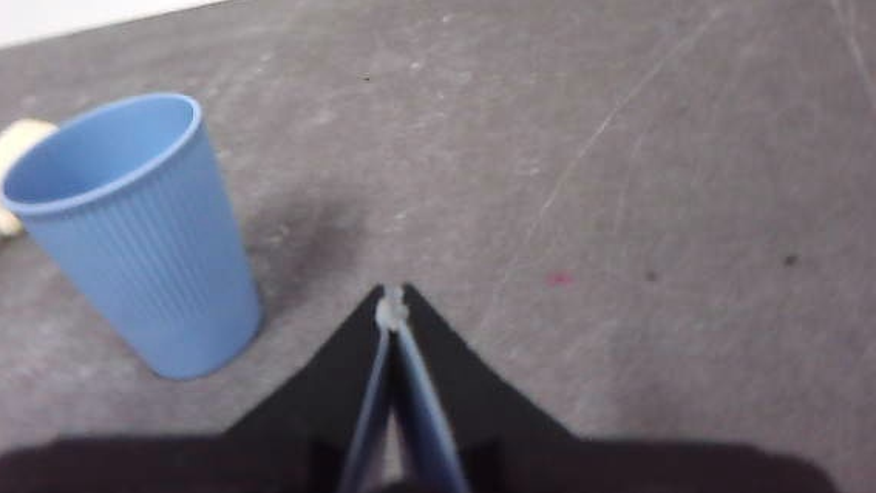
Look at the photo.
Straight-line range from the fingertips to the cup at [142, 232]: 15.8 cm.
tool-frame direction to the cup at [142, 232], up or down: Down.
